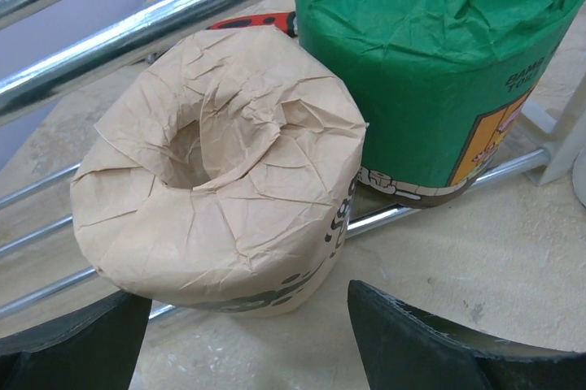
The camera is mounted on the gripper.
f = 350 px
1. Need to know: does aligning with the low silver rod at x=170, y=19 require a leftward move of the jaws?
yes
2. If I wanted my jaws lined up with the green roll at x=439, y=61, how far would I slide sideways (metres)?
0.067 right
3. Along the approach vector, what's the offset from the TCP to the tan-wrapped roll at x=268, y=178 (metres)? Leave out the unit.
0.008
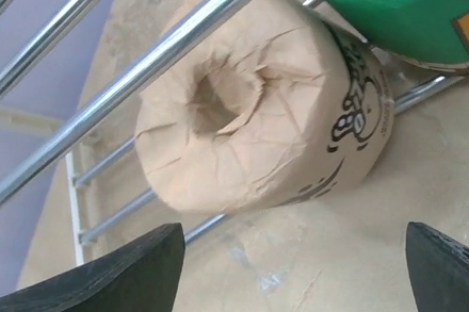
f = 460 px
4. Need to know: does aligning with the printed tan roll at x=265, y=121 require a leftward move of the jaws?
yes
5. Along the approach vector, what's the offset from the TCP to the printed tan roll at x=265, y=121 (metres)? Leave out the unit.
0.061
